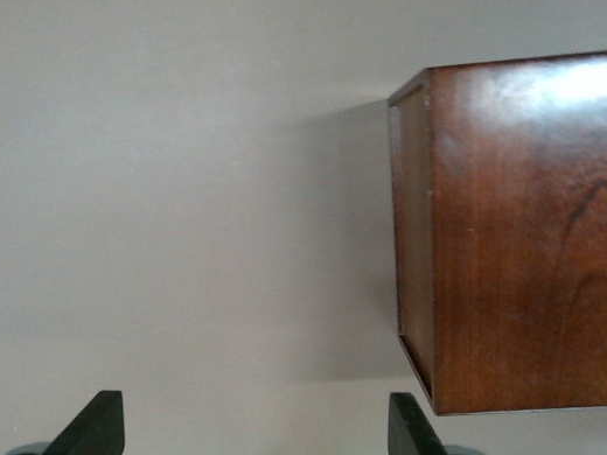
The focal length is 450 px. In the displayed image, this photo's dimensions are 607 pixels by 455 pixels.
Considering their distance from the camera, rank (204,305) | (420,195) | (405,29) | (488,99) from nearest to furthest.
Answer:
(488,99) → (420,195) → (405,29) → (204,305)

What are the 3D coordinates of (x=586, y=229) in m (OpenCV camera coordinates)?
(0.264, 0.002, 0.430)

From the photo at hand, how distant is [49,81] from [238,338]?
1.502ft

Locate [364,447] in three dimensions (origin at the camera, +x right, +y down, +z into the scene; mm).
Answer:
(96, 344, 696)

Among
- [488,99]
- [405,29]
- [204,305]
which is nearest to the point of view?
[488,99]

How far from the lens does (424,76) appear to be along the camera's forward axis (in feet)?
1.400

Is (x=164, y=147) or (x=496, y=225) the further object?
(x=164, y=147)

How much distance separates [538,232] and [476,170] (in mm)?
84

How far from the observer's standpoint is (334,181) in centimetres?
63.8

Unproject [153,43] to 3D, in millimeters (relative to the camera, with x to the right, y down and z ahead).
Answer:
(-205, -250, 615)

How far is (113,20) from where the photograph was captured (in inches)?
24.09

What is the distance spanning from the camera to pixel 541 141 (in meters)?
0.420

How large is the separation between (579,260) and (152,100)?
1.803ft

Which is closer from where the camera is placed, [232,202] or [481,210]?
[481,210]

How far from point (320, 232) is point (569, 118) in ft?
1.091

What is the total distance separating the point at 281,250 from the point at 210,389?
0.813 feet

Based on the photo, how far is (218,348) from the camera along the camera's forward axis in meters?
0.677

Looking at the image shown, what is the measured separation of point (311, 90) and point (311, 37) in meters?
0.067

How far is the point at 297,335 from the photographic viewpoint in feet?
2.203

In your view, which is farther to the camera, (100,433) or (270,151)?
(270,151)

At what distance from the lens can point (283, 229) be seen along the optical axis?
2.129ft

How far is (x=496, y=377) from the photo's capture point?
453 mm

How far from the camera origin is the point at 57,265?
26.07 inches
